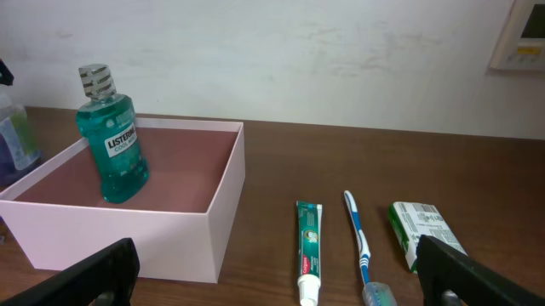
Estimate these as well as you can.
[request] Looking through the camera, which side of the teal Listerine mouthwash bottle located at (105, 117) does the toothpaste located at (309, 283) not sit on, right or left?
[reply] Left.
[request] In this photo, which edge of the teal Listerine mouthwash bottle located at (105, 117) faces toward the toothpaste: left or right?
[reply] Right.
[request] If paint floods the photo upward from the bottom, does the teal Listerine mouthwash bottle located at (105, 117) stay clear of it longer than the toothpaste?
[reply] Yes.
